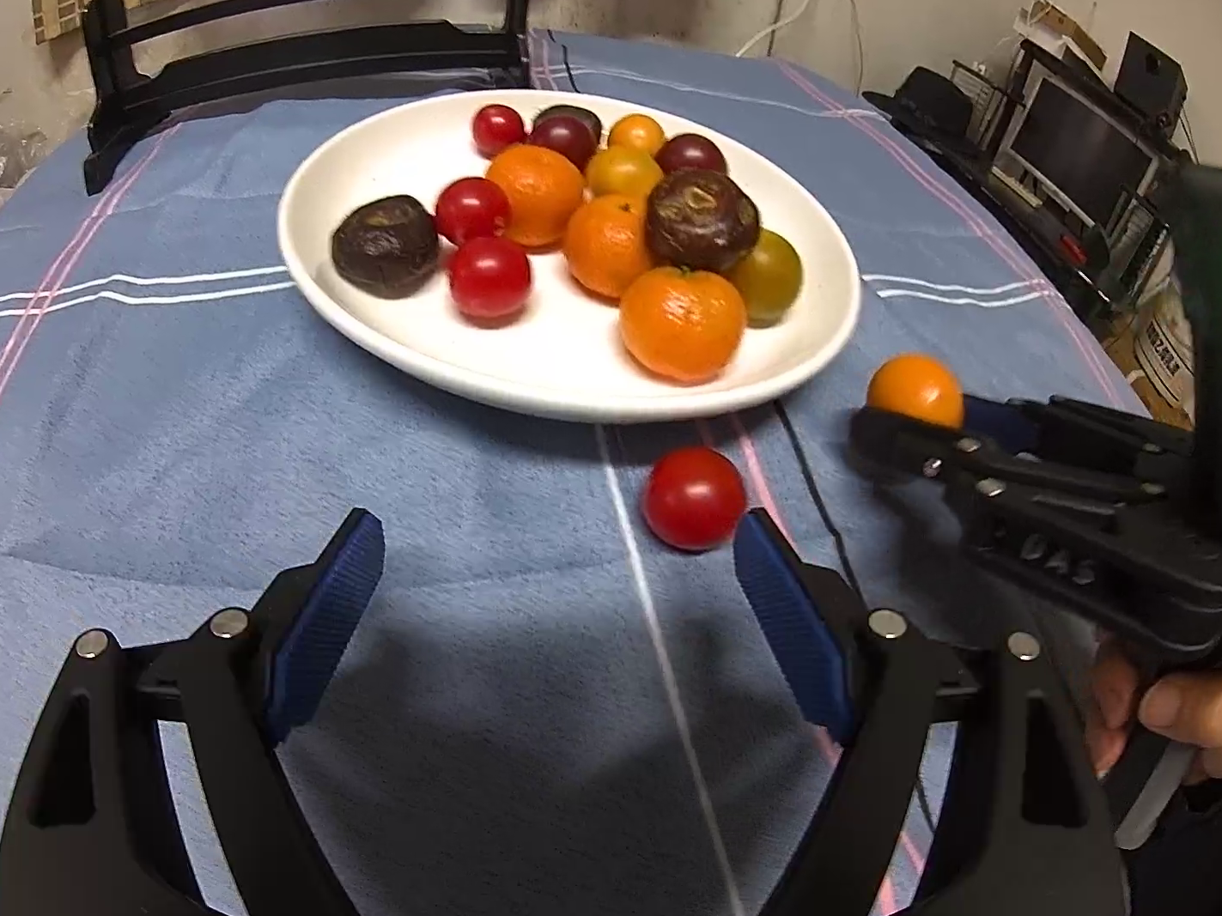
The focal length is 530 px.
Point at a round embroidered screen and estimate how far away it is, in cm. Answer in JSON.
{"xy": [309, 48], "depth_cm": 31.3}
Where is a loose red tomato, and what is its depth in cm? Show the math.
Pixel: (690, 498)
Edges: (667, 545), (718, 452)
Apparent span = √((718 - 667)² + (545 - 452)²) = 106 px
Physical span ≈ 3.0 cm
Depth = focal length · physical span / apparent span = 530 · 3.0 / 106 = 15.0 cm
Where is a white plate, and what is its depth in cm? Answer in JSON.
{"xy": [394, 348], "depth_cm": 13.8}
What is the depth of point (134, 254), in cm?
21.0
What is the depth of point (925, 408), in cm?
14.2
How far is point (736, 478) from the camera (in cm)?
14.2
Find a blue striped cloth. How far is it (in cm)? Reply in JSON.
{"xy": [135, 417], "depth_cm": 15.1}
